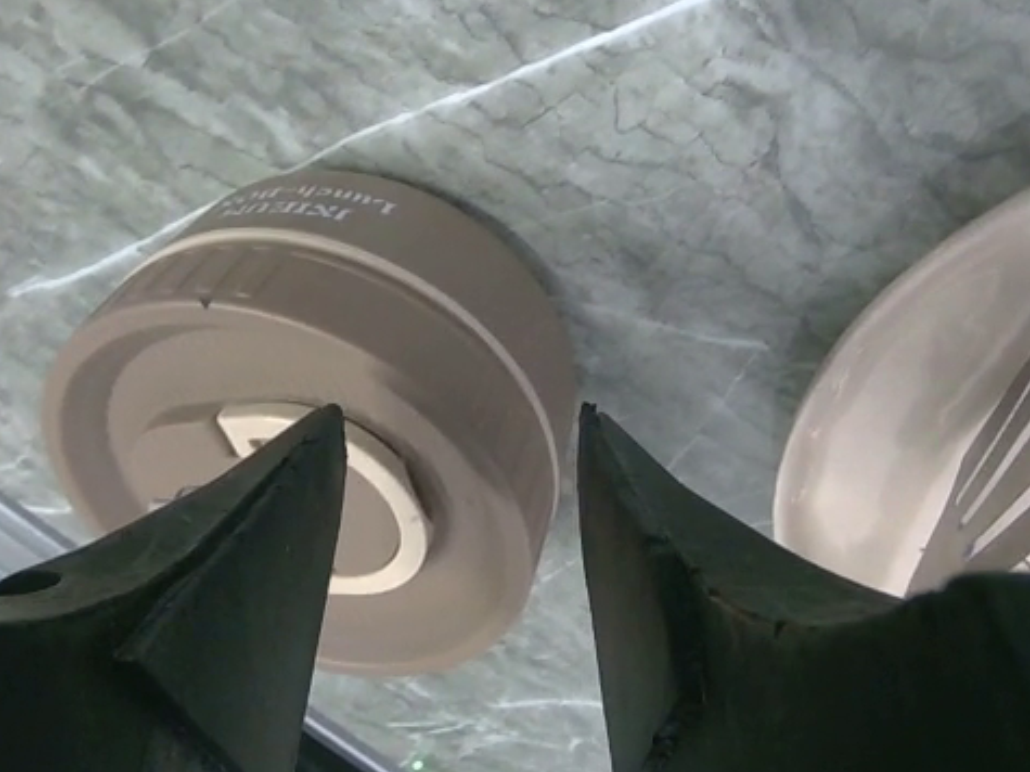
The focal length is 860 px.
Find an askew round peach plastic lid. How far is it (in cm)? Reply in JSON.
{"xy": [348, 289], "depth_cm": 16.4}
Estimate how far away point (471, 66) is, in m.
0.186
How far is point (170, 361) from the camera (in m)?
0.176
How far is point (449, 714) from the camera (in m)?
0.340
